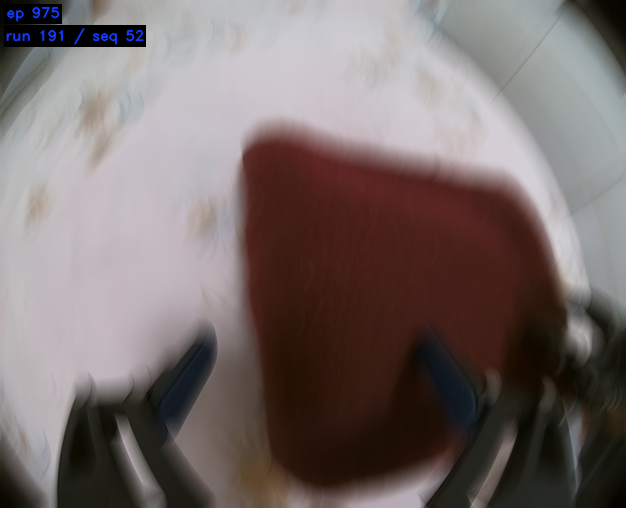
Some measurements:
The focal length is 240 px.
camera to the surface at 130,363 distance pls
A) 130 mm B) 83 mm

A

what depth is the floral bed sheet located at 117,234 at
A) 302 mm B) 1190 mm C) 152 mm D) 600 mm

C

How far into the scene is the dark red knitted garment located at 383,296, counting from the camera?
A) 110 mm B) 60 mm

A

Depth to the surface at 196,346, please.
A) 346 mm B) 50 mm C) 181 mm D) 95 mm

D

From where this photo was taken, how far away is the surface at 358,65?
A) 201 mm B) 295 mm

B

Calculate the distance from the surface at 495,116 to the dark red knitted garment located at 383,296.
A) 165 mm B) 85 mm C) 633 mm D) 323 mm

C

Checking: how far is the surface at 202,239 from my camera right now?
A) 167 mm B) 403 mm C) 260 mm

A

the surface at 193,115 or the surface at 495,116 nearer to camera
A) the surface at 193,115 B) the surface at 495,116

A

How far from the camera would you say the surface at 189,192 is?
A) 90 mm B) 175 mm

B

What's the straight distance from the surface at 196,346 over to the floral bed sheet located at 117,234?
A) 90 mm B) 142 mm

B

